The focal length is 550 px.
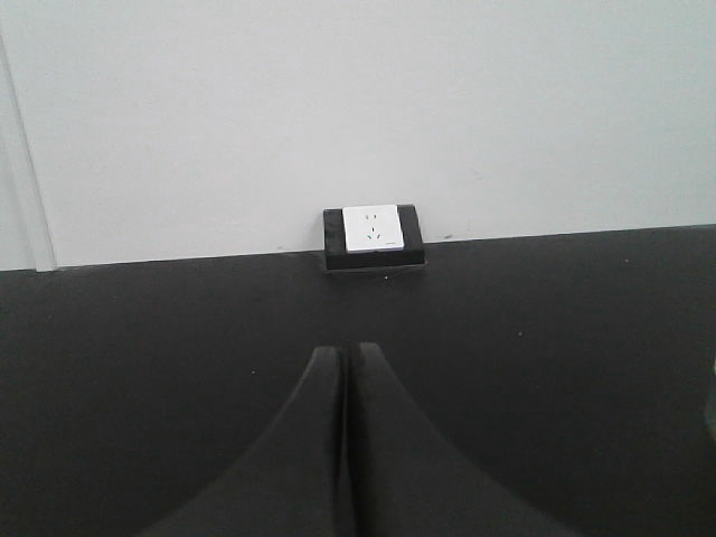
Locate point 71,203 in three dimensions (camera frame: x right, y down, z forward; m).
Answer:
(-0.414, -0.061, 0.833)

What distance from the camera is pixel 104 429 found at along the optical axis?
0.49 m

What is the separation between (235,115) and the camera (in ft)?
2.64

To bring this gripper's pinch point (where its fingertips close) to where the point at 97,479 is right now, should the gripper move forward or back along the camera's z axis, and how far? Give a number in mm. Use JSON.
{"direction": "forward", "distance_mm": 314}

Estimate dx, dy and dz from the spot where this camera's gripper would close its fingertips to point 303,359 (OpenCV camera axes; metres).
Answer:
(-0.046, 0.093, 0.465)

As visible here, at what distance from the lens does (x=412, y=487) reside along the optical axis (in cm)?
6.7

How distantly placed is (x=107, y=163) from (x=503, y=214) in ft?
2.02

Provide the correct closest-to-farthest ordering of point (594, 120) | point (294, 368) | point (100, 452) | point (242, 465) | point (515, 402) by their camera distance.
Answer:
point (242, 465), point (100, 452), point (515, 402), point (294, 368), point (594, 120)

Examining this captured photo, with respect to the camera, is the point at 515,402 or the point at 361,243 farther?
the point at 361,243

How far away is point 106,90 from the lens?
0.78 m

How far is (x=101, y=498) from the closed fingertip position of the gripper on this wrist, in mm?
384

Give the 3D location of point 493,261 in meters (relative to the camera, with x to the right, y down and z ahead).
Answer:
(0.216, 0.026, 0.812)

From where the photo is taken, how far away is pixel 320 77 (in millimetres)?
794

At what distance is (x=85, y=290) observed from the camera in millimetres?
775

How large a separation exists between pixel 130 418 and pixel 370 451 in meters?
0.49

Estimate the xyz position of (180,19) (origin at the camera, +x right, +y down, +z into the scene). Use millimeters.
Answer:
(-224, -303, 749)

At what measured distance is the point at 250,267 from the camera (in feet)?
2.71

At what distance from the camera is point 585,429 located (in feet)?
1.53

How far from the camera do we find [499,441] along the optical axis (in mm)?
456

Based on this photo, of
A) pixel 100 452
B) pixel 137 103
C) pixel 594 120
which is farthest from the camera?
pixel 594 120

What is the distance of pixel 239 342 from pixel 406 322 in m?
0.19

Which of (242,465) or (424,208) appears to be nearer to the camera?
(242,465)

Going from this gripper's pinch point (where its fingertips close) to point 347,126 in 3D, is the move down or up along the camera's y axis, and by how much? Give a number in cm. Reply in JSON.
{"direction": "up", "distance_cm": 20.4}

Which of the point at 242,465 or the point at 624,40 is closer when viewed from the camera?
the point at 242,465

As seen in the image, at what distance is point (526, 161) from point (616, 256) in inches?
7.62

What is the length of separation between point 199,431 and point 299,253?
0.42m

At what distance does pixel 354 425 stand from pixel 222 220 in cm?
79.1
